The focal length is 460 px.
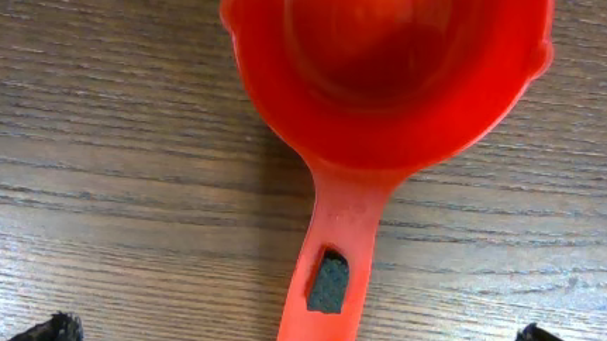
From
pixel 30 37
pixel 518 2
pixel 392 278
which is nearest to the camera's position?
pixel 518 2

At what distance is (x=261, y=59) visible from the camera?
95 mm

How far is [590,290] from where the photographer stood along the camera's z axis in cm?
13.7

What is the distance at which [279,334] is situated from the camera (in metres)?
0.13

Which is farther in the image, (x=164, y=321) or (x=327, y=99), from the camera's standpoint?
(x=164, y=321)

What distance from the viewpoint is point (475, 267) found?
0.13m

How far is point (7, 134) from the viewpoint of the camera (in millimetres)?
121

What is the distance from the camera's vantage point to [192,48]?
0.378 ft

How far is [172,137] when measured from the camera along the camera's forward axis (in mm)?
121

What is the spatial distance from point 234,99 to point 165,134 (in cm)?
2.1

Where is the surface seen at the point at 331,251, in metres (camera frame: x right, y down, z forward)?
(0.007, 0.019, 0.109)

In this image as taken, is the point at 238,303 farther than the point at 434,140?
Yes

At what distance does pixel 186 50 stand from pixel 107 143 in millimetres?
33

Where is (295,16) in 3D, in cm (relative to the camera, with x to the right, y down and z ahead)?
(-0.2, -3.6, 10.8)

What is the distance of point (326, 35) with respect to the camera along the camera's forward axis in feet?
0.36

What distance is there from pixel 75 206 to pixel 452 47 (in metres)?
0.11

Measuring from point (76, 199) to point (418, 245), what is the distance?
3.82 inches

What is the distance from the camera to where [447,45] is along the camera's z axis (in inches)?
4.31

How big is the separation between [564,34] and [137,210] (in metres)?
0.12

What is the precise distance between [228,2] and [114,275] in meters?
0.09

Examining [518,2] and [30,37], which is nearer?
[518,2]

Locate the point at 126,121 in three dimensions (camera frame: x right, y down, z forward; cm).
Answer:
(-4.6, -1.3, 12.0)

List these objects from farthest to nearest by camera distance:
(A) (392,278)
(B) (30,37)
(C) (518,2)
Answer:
(A) (392,278), (B) (30,37), (C) (518,2)
